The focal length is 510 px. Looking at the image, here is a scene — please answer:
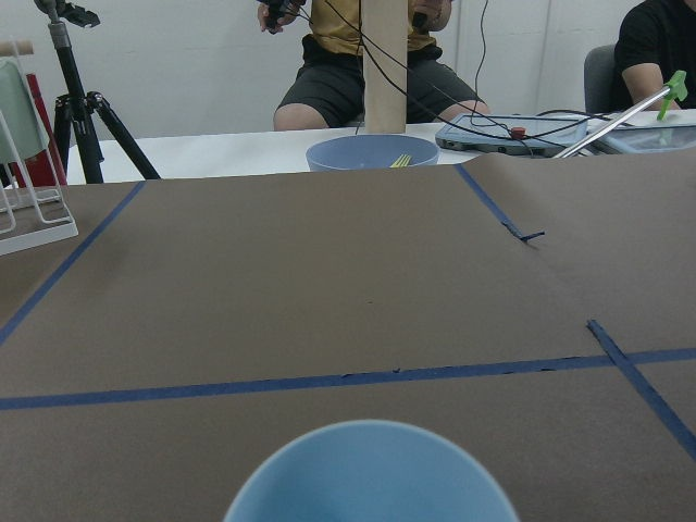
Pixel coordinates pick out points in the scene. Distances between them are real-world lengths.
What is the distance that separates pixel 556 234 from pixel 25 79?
1.712ft

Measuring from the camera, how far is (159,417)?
27.9 centimetres

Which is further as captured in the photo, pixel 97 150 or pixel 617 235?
pixel 97 150

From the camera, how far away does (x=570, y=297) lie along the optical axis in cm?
37.0

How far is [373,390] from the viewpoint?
0.291m

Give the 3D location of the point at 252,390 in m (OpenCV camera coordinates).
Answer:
(-0.056, 0.074, 0.295)

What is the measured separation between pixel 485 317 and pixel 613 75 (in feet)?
5.086

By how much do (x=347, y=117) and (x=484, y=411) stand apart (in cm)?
128.6

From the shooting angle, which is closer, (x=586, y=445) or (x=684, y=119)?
(x=586, y=445)

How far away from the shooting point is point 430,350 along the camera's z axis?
32.1cm

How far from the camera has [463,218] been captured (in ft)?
1.647

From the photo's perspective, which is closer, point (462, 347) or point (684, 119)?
point (462, 347)

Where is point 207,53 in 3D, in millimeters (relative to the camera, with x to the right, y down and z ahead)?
(-630, -936, 2252)

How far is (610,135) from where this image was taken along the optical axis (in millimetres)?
1027

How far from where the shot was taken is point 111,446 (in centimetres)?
26.2

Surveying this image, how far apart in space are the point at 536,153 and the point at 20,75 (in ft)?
2.865

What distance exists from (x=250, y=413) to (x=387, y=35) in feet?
3.417

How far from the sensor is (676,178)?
1.898ft

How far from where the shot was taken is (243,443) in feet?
0.855

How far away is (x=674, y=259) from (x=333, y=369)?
304mm

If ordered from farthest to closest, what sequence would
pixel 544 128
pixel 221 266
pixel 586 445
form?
pixel 544 128 → pixel 221 266 → pixel 586 445

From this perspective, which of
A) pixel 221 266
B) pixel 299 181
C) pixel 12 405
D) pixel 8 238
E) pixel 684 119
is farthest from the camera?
pixel 684 119

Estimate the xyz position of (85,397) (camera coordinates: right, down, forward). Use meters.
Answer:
(-0.154, 0.078, 0.295)
